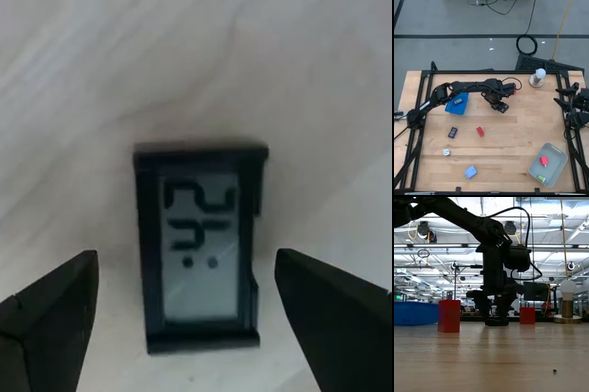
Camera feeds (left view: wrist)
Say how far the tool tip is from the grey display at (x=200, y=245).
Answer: 1.1cm
